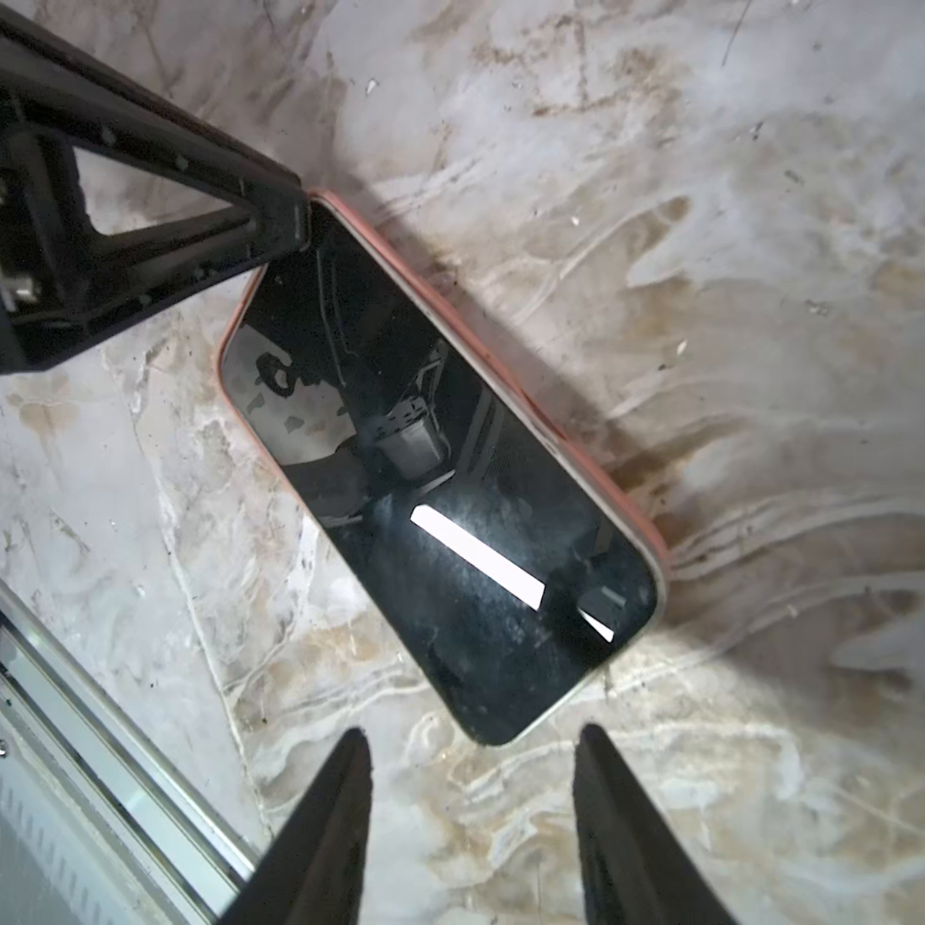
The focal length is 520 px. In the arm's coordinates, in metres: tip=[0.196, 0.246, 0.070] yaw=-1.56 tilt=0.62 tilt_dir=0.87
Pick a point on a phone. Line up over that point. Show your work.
Phone: at (502, 553)
Going straight down, the gripper lands at: (540, 668)
Offset right in the picture ≈ -0.011 m
Offset up in the picture ≈ 0.025 m
Picture right, in the arm's axes = (cos(yaw), sin(yaw)) = (cos(-1.56), sin(-1.56)) = (0.011, -1.000)
Picture up, in the arm's axes = (-sin(yaw), cos(yaw)) = (1.000, 0.011)
Move = offset right × picture right + offset up × picture up = -0.011 × (0.011, -1.000) + 0.025 × (1.000, 0.011) = (0.025, 0.011) m
Target = tip + move = (0.196, 0.246) + (0.025, 0.011) = (0.221, 0.257) m
Distance to move = √(0.025² + 0.011²) = 0.027 m
Lined up already (within 0.02 m)? 0.027 ≥ 0.02, so no
